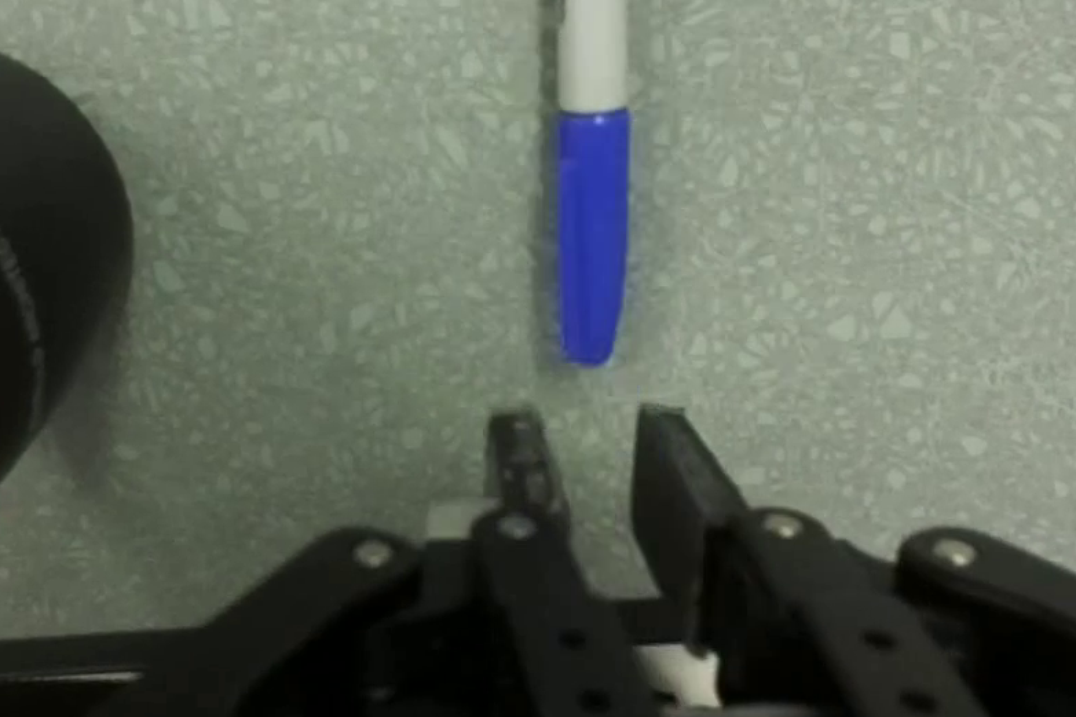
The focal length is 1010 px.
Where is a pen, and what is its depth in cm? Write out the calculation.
Location: (581, 313)
Opposite edges: (559, 111), (626, 111)
Size in pixels = 626 − 559 = 67 px
Actual size ≈ 1.2 cm
Distance = focal length × actual size ÷ size in pixels = 1010 × 1.2 ÷ 67 = 18.1 cm
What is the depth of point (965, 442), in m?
0.21
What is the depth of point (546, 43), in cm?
18.6
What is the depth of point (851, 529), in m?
0.22
